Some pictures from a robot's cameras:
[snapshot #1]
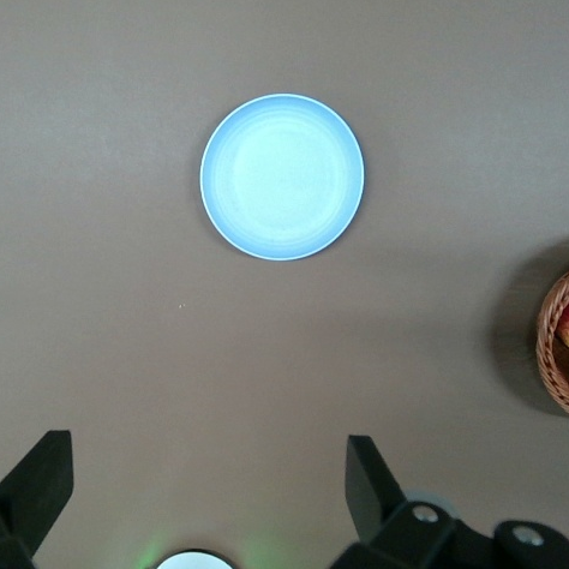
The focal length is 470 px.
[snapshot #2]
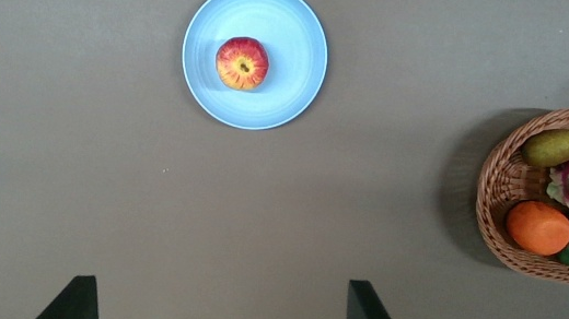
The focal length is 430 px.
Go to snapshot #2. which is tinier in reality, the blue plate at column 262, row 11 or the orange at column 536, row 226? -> the orange
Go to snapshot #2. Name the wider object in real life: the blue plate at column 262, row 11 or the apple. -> the blue plate
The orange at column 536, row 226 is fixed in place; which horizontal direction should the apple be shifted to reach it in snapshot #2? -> right
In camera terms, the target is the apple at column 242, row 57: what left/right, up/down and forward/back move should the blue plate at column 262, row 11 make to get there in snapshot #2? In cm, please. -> 2.6cm to the left, 7.3cm down and 4.5cm back
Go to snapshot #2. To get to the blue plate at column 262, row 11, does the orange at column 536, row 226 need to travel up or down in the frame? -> up
